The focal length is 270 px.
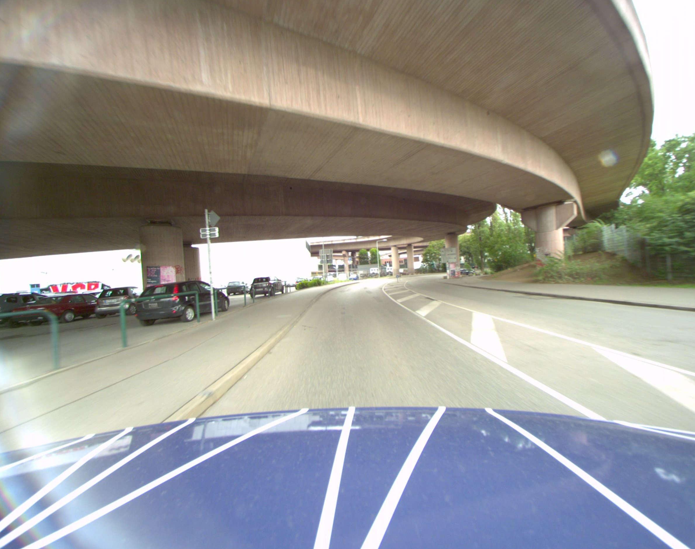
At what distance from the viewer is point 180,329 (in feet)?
28.6

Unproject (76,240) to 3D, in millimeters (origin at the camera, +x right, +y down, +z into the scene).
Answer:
(-16645, -2095, 16704)

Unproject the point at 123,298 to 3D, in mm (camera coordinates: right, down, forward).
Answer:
(-11552, 1263, 13966)

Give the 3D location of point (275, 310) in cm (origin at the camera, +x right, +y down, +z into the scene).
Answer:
(-318, 158, 1183)

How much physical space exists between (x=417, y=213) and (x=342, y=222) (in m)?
8.25

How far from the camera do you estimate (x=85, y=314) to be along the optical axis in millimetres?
14191

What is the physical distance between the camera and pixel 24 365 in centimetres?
581

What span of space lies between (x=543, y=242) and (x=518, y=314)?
17783mm

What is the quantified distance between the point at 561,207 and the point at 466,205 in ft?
35.3

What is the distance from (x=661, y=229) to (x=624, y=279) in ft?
11.0

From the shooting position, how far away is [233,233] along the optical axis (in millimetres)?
20169

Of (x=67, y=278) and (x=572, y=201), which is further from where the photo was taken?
(x=67, y=278)

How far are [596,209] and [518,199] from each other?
39982 mm

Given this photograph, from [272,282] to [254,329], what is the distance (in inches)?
490

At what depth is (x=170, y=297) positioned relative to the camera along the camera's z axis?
29.1 ft

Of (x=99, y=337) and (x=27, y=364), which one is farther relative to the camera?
(x=99, y=337)

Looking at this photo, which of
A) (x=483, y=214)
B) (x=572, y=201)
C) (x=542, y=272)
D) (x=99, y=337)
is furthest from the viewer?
(x=483, y=214)

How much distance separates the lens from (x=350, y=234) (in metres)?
27.6

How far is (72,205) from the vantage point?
43.0 ft

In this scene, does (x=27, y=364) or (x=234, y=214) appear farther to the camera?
(x=234, y=214)

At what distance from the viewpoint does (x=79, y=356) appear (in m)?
6.16

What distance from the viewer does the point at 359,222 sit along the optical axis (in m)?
22.6

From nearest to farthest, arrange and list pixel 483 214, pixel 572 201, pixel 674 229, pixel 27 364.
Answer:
pixel 27 364
pixel 674 229
pixel 572 201
pixel 483 214
